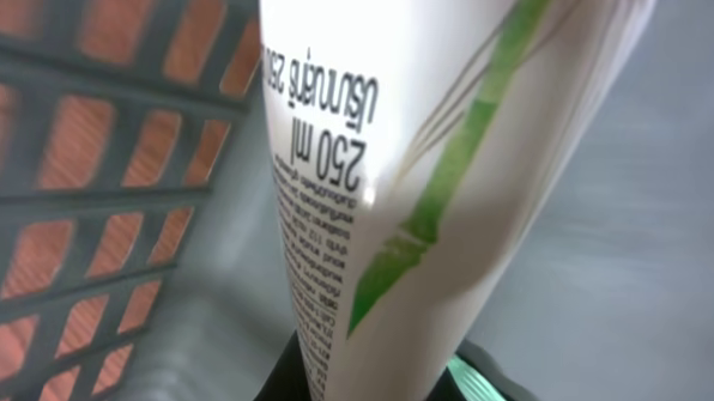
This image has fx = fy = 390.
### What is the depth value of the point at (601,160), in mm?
about 133 mm

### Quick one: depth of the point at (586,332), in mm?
about 139 mm

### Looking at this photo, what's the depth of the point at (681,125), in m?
about 0.126 m

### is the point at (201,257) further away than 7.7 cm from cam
yes

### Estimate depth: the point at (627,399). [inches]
about 5.4 in

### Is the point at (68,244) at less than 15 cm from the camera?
yes

